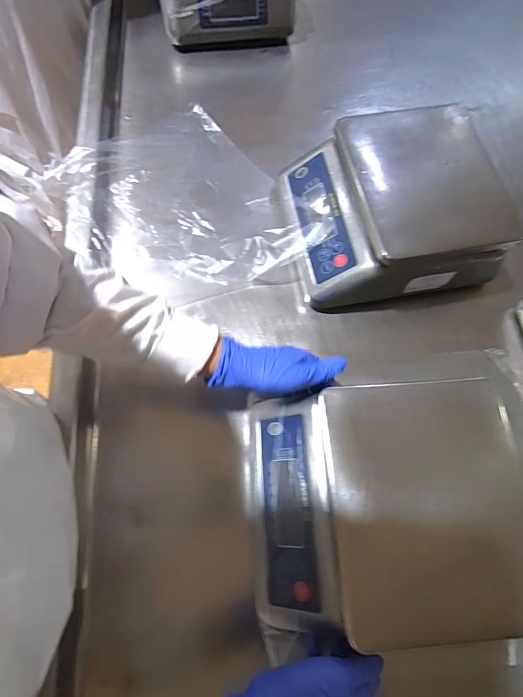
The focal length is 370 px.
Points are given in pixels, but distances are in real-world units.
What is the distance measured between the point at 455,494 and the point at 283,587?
19.1cm

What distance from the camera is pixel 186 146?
23.56 inches

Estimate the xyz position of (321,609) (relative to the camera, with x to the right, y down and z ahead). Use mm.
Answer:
(55, 241, 341)

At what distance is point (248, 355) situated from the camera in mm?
366

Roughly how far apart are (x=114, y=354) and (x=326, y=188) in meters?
0.359

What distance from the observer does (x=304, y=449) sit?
0.387 metres

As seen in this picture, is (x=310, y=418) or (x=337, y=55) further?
(x=337, y=55)

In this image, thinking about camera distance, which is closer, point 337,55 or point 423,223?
point 423,223

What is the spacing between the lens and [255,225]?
1.746 ft

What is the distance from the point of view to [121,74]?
0.677 meters

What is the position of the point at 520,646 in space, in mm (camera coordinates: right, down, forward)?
(286, 330, 408)

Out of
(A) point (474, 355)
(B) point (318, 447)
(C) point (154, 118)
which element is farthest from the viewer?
(C) point (154, 118)

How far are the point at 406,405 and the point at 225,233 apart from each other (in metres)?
0.343

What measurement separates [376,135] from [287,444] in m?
0.419

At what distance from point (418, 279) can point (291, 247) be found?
0.173 m

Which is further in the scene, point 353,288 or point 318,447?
point 353,288

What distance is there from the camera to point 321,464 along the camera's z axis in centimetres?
37.7

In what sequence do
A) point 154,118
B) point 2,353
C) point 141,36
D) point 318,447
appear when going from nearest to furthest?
point 2,353 → point 318,447 → point 154,118 → point 141,36

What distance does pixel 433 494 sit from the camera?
34.5cm

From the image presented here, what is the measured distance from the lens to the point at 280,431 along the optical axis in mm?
411

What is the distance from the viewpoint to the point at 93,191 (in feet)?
1.691

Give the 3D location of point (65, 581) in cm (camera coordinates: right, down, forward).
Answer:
(-15.0, 17.9, 28.2)

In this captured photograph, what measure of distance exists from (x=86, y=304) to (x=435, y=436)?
344 millimetres
